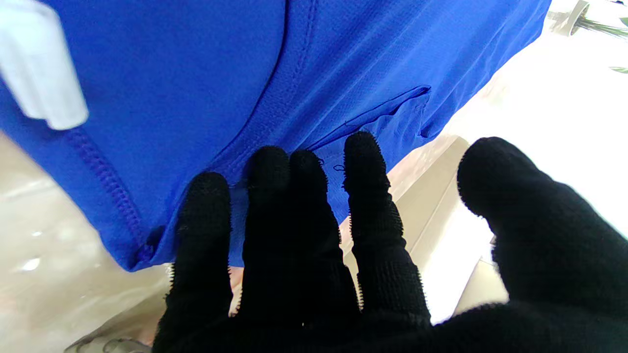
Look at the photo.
> Now determine: pixel [137, 264] or pixel [436, 76], which is farther from the camera?
Pixel [436, 76] lies farther out.
> how far is it pixel [137, 264] to pixel [203, 142]
In millimeters, please.
Roughly 57 millimetres in a straight line.
> Pixel [293, 124] — depth? In millimeters, please.
Roughly 122 millimetres.
> If I'm looking through this camera, how far away is pixel [349, 103]? In millimeters, please.
Close to 151 millimetres.
